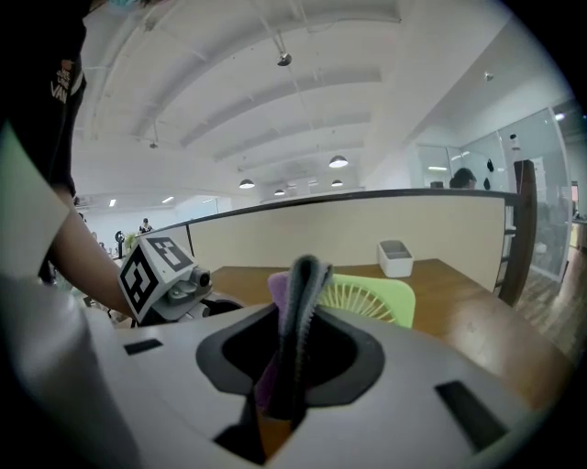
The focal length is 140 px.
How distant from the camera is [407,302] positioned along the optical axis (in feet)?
0.33

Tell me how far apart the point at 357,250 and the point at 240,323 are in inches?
20.14

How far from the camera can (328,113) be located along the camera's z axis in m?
2.86

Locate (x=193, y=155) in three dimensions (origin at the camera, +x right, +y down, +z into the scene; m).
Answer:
(-3.279, -2.579, 3.522)

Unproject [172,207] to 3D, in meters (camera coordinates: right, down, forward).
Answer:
(-4.764, -1.060, 4.298)

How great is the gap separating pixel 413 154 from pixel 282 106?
320.8cm

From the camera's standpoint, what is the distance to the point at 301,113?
9.363 feet

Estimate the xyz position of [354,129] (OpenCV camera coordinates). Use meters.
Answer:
(1.786, -3.170, 3.381)

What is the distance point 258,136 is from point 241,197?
115.06 inches

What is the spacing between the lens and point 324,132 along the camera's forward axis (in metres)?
3.56

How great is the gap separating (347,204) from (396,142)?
331.8cm

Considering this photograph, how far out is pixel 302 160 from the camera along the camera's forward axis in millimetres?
4720

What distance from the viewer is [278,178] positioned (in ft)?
18.50

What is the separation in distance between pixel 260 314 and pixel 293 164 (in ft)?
18.29

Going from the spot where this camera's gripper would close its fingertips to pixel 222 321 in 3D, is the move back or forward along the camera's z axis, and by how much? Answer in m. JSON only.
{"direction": "back", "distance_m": 0.038}

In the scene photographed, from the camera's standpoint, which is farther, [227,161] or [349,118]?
[227,161]

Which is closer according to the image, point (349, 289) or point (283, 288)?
point (283, 288)

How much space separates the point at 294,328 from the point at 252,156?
538.2 centimetres

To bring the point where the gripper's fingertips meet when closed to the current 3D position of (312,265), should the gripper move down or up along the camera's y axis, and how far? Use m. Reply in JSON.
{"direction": "up", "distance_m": 0.031}

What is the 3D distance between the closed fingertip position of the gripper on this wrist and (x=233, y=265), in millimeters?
659

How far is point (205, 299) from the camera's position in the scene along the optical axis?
15.1 centimetres

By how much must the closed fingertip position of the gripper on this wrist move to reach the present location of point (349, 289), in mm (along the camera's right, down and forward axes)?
(65, 6, 29)

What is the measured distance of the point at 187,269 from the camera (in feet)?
0.46

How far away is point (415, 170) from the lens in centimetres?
232.1

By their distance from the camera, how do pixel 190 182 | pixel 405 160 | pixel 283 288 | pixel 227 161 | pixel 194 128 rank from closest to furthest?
pixel 283 288 < pixel 405 160 < pixel 194 128 < pixel 190 182 < pixel 227 161

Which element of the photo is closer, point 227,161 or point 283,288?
point 283,288

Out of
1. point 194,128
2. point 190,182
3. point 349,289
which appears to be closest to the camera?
point 349,289
